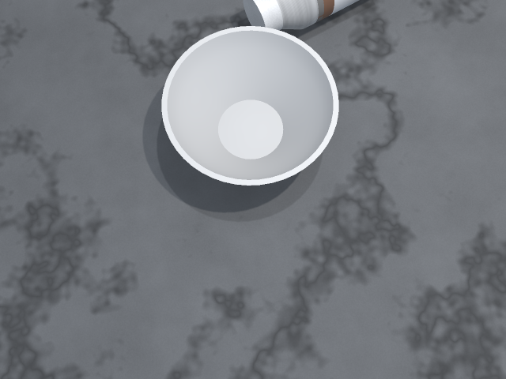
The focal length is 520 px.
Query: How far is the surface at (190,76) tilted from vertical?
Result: roughly 33 deg
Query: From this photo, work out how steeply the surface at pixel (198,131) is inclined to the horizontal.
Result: roughly 52 deg
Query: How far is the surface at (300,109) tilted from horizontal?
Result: roughly 52 deg
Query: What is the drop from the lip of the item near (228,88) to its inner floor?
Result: roughly 4cm
